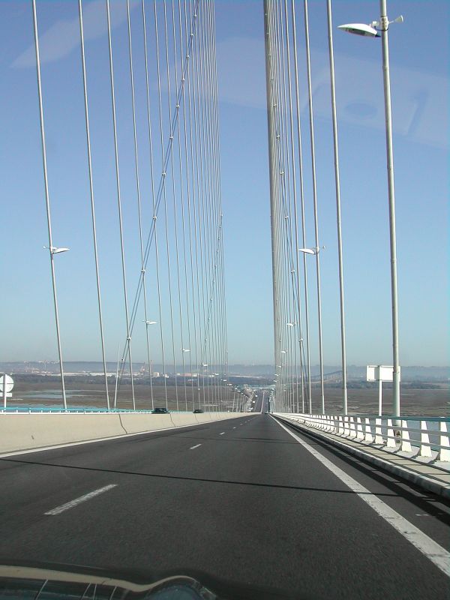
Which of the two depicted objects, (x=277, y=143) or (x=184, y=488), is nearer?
(x=184, y=488)

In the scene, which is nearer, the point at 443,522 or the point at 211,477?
the point at 443,522

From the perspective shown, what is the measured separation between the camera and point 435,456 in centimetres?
1196

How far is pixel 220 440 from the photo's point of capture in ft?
67.2

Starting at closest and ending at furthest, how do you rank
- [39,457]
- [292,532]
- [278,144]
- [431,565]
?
[431,565] < [292,532] < [39,457] < [278,144]

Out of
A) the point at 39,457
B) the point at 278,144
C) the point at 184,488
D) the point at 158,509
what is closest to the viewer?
the point at 158,509

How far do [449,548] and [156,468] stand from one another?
6.83 meters

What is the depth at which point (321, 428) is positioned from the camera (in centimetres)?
3069

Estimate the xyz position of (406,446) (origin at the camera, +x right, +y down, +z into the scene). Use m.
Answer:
(3.84, 3.10, 13.38)

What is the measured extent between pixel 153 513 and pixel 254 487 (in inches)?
101

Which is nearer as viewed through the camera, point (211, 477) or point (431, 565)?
point (431, 565)

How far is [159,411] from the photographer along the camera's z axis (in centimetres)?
4900

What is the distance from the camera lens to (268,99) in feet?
232

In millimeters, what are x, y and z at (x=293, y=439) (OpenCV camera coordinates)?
(2388, 4868, 22031)

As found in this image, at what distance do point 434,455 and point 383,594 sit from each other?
894 centimetres

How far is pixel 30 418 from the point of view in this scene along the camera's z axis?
15.2m

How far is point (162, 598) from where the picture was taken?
3445mm

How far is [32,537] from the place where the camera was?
5.59 meters

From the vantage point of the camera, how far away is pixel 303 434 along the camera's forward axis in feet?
89.4

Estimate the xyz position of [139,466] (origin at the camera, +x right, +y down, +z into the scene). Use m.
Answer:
(-1.56, 3.06, 11.61)

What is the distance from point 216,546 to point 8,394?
21232mm

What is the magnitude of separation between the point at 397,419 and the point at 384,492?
474 cm

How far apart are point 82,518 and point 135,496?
5.35ft
